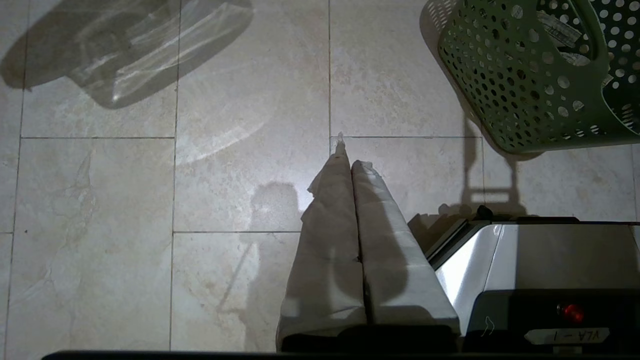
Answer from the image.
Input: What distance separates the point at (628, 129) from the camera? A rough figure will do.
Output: about 40 centimeters
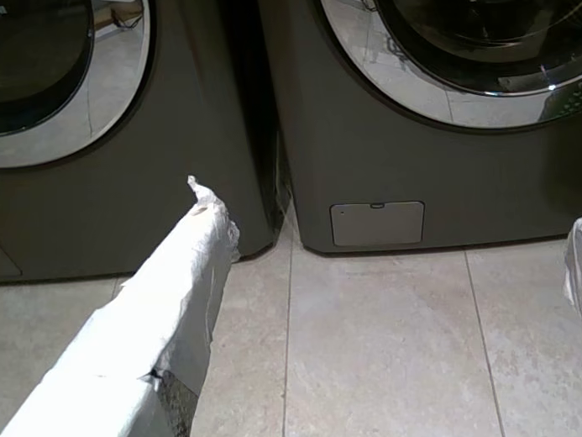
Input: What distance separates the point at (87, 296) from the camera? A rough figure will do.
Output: about 105 centimeters
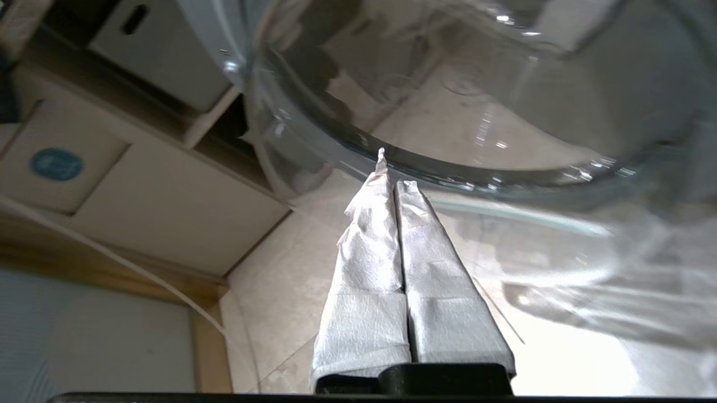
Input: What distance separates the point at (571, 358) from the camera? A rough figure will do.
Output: about 65 centimeters
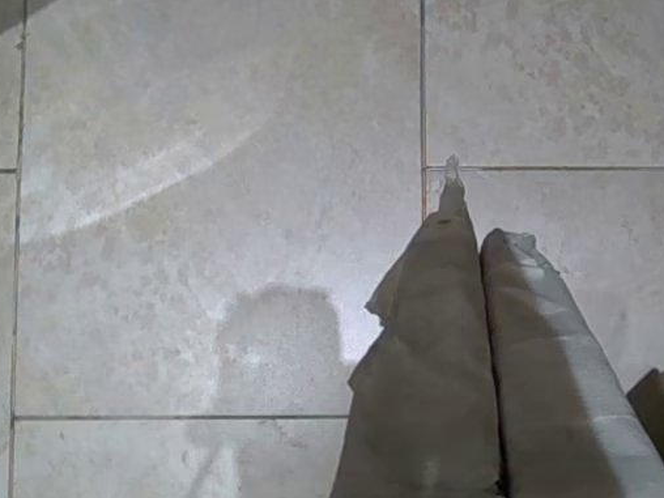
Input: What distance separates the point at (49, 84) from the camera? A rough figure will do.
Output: about 72 centimeters
